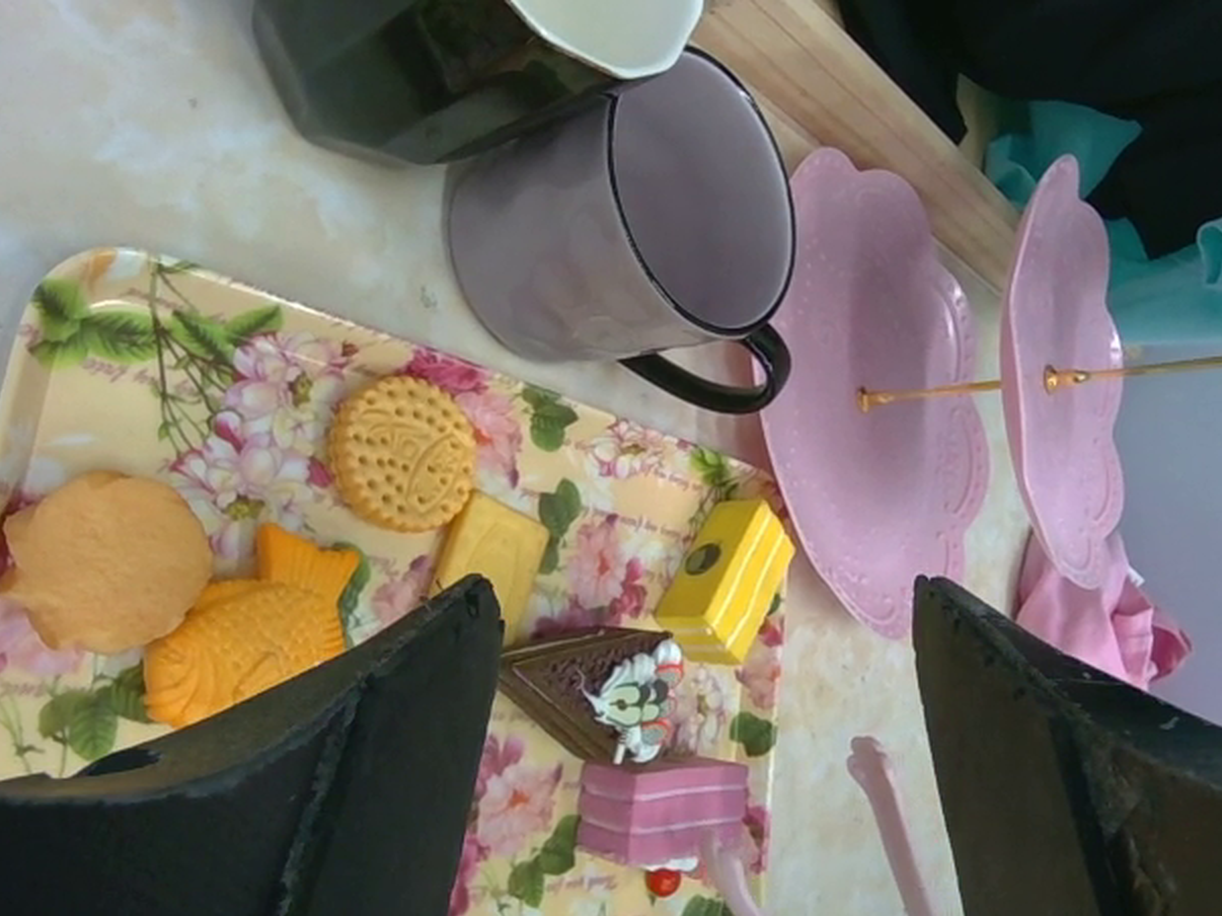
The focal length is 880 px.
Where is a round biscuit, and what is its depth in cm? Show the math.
Pixel: (402, 450)
Edge pixels: (402, 375), (402, 531)
Apparent span = 531 - 375 = 156 px
Physical span: about 4.8 cm
Depth = focal length * physical span / apparent span = 880 * 4.8 / 156 = 27.1 cm
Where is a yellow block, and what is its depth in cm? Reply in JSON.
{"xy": [726, 578], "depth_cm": 35.1}
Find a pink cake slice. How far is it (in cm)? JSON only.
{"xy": [659, 807], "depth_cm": 31.3}
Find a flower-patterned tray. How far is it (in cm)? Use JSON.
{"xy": [136, 335], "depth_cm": 22.3}
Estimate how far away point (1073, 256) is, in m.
0.45
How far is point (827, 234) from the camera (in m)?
0.47
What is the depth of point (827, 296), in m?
0.47
